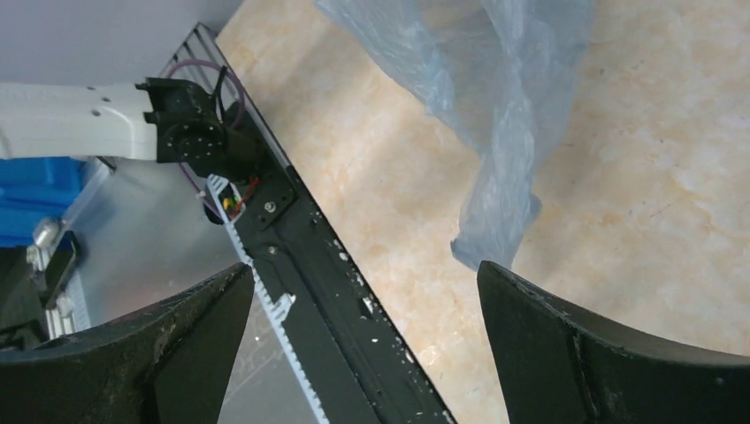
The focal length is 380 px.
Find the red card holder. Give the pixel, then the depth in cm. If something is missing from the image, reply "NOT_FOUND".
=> NOT_FOUND
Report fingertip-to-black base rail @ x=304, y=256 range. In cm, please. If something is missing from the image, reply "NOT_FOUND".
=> ~30.8 cm
